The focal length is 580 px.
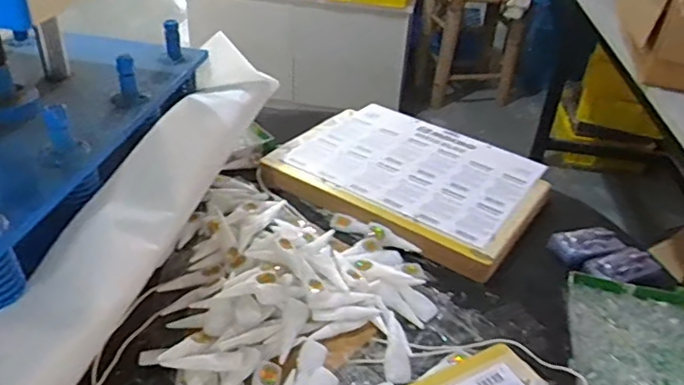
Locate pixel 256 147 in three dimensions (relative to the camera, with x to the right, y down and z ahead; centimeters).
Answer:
(-15.2, -7.9, 102.9)

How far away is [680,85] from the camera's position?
1.44m

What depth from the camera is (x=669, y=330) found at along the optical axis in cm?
75.5

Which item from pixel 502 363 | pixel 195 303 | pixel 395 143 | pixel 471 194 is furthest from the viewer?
pixel 395 143

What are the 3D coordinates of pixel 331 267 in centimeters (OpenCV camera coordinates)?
(-1.4, 9.8, 76.2)

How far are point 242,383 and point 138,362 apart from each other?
4.79 inches

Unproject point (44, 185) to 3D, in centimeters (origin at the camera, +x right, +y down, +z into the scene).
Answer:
(-28.1, -0.6, 55.1)

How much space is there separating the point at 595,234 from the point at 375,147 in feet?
1.26

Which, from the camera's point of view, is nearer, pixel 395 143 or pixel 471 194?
pixel 471 194

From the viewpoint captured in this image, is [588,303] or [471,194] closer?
[588,303]

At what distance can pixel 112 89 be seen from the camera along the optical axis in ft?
2.32

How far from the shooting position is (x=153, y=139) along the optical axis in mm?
660

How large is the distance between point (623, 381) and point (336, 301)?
1.149ft

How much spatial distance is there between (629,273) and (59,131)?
0.75 metres

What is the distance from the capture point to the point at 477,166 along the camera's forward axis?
3.281 ft

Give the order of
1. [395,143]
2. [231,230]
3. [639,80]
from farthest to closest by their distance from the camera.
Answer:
[639,80] → [395,143] → [231,230]

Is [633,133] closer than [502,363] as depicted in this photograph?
No

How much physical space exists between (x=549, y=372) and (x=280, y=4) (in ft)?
7.46

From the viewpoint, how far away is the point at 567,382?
2.131 feet

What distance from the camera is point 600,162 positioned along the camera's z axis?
2.57m

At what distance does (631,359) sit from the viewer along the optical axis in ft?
2.34

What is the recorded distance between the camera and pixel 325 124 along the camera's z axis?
3.581 ft

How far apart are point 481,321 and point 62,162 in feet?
1.72
